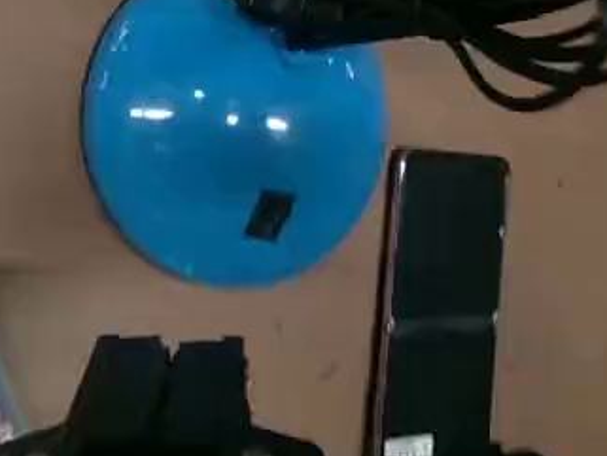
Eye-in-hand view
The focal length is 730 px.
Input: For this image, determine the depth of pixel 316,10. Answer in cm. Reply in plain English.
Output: The camera is separated from pixel 316,10 by 23.9 cm.
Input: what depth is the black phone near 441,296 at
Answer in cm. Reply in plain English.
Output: The black phone near 441,296 lies at roughly 37.4 cm from the camera.
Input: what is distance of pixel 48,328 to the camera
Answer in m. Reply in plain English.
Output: The distance between the lens and pixel 48,328 is 0.270 m.
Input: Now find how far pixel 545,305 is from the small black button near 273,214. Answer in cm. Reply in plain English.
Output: A straight line from the small black button near 273,214 to pixel 545,305 would be 21.4 cm long.
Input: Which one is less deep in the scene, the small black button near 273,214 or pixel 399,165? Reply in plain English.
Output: Comparing the small black button near 273,214 and pixel 399,165, the smaller distance from the camera belongs to the small black button near 273,214.
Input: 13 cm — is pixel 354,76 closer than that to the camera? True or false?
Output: false
